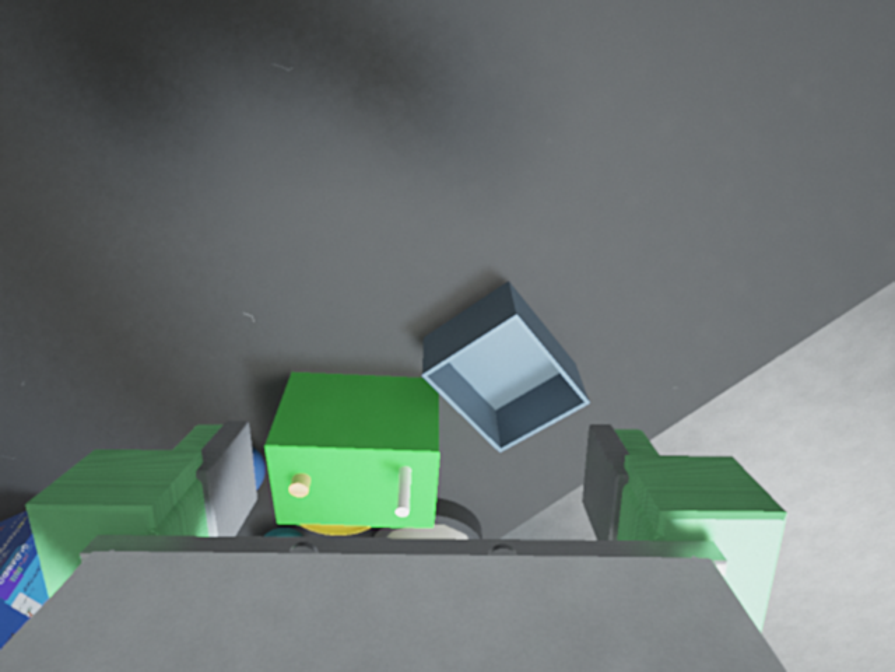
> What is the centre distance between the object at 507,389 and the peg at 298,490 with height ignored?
Approx. 4.9 inches
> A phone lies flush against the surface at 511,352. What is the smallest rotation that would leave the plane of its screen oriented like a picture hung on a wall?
Approx. 90°
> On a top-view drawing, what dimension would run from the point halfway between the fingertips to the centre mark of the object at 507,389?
Approx. 4.1 inches
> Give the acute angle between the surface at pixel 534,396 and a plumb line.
Approx. 1°
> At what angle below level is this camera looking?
Approx. 57°
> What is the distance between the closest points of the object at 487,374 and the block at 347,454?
Approx. 0.5 inches
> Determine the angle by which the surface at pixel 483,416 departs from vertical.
Approx. 0°
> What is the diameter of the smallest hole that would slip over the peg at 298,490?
Approx. 0.4 inches
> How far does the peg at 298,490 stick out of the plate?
Approx. 0.3 inches
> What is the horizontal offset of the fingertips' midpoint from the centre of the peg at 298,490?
Approx. 6.1 inches
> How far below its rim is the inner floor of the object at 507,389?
Approx. 1.5 inches
